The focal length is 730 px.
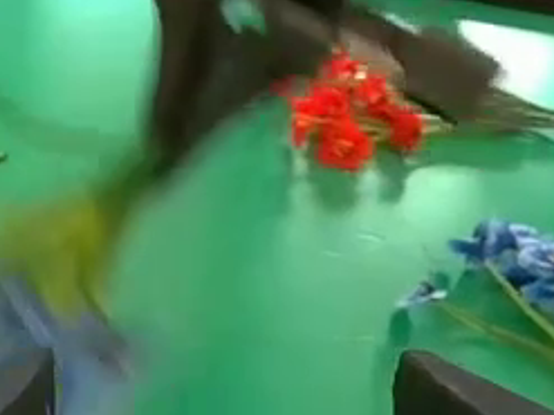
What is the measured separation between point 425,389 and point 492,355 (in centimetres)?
32.8

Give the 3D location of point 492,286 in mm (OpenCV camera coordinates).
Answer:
(118, 45, 434)

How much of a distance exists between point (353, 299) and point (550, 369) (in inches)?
4.12

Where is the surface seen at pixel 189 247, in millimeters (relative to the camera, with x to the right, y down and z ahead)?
(-52, 23, 418)

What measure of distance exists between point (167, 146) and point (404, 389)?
19.3cm

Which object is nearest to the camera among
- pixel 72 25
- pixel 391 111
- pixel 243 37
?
pixel 243 37

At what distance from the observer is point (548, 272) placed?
1.337 feet

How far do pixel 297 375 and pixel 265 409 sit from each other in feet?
0.09

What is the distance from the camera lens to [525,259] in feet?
1.33

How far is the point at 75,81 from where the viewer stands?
0.51 meters

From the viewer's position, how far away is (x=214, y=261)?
0.41 metres

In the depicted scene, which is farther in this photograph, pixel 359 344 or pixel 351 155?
pixel 351 155

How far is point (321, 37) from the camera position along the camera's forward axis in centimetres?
25.7

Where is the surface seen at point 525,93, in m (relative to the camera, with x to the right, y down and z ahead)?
(0.179, -0.083, 0.584)

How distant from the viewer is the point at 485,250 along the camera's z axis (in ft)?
1.40

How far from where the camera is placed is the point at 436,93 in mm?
271

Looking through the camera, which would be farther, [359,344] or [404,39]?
[359,344]

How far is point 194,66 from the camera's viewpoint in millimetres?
264

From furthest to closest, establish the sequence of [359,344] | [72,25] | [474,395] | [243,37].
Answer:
[72,25] > [359,344] > [243,37] > [474,395]

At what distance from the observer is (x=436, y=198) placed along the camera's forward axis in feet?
1.59

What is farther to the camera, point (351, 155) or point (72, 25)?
point (72, 25)

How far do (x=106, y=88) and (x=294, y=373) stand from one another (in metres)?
0.25

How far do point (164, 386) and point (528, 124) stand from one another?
328 mm
